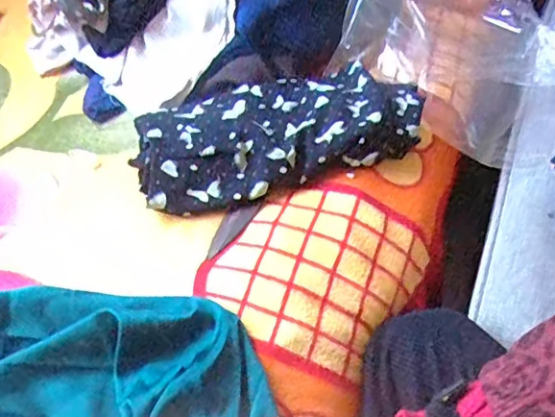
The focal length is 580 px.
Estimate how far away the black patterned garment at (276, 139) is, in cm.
59.2
